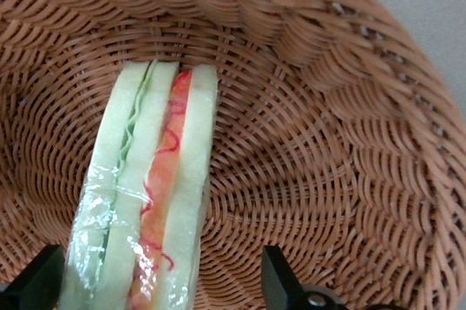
Poking the basket at 326,104 so it moves toward the image's vertical centre line: right or left side?
Answer:
Right.
Would taping a card over the right half of the image leave the basket at 326,104 mostly uncovered?
Answer:
No.
Once the photo is flipped left to right, which side of the frame holds the sandwich at 149,216, right or left?
Answer:
Right.
Looking at this photo directly, which side of the picture is the sandwich at 149,216 on, left or right?
Answer:
Left.
